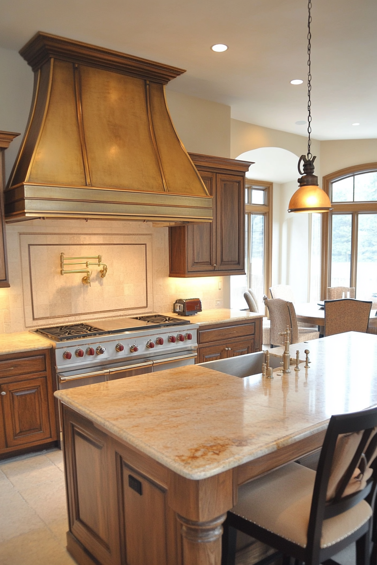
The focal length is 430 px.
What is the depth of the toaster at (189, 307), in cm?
475.8
